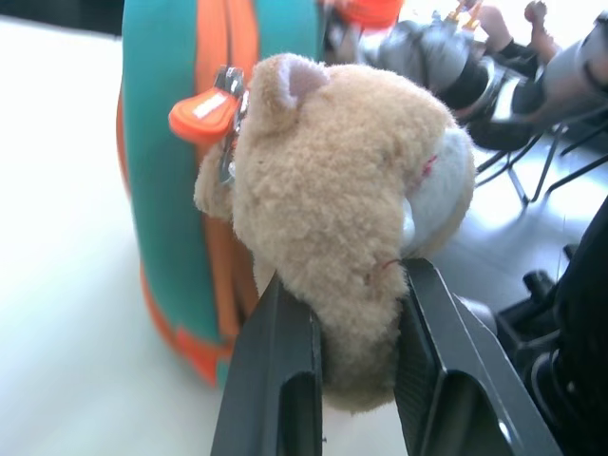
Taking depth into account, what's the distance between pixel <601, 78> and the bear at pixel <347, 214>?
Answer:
37.8 cm.
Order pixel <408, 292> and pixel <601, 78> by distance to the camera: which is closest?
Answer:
Pixel <408, 292>.
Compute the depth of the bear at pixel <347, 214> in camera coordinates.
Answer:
6.7 cm.
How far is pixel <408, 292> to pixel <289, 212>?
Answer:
2.6 cm.
